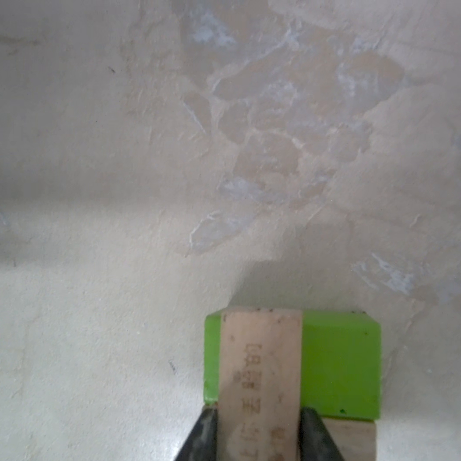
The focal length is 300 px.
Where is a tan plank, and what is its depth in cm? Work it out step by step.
Location: (262, 333)
Edges: (218, 417), (298, 420)
Apparent size = sqrt((298 - 218)^2 + (420 - 417)^2) = 80 px
Real size ≈ 2.3 cm
Depth = focal length * real size / apparent size = 300 * 2.3 / 80 = 8.6 cm
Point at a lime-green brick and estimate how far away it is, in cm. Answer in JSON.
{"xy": [341, 336], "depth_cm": 9.9}
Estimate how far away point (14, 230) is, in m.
0.156
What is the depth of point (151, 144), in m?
0.144
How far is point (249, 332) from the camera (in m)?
0.089
